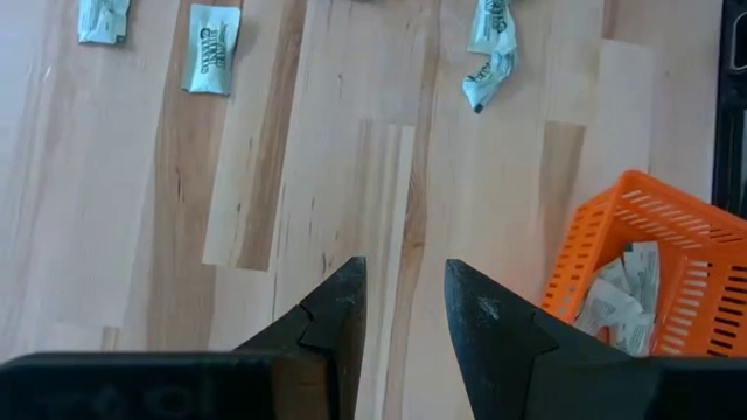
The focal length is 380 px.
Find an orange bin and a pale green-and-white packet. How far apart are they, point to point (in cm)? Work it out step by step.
Orange bin: pixel (642, 211), depth ≈ 24.2 cm
Pale green-and-white packet: pixel (214, 19), depth ≈ 25.9 cm
Offset across the image ≈ 31.4 cm
Depth offset = 25.9 − 24.2 = 1.7 cm
Straight-line distance = √(offset across the image² + depth offset²) = √(31.4² + 1.7²) = 31.4 cm
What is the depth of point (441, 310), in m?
0.260
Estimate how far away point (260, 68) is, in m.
0.262
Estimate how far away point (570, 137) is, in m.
0.274
